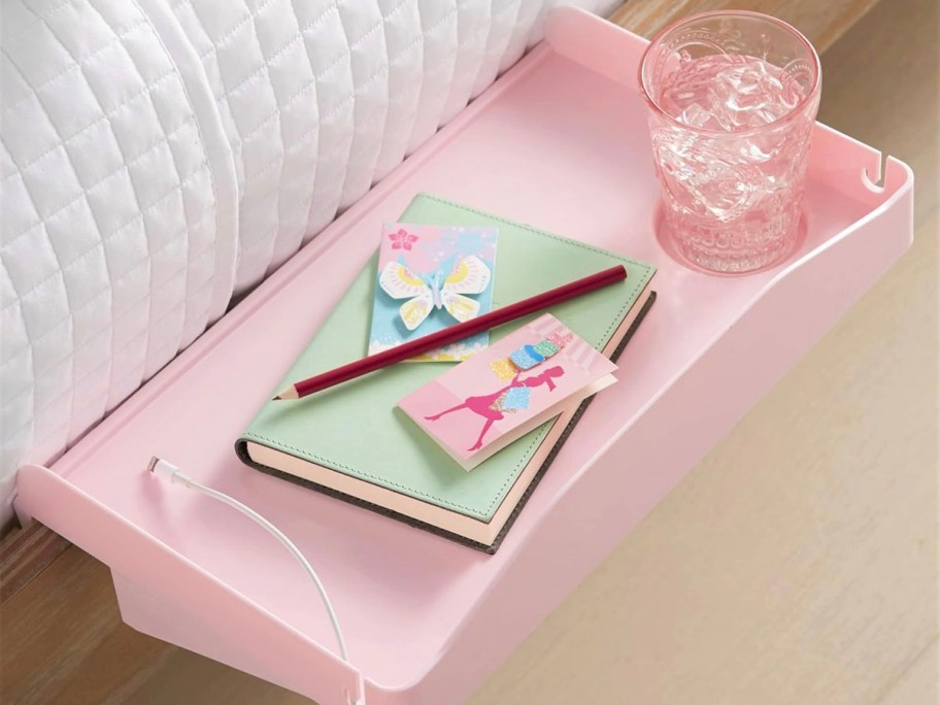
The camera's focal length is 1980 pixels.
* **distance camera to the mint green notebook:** 88.5 cm
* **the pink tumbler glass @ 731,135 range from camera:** 89.5 cm
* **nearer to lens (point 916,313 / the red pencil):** The red pencil
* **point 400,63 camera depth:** 98.3 cm
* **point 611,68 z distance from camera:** 105.1 cm
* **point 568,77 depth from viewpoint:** 105.9 cm
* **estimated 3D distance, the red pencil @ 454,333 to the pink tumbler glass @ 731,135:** 15.5 cm
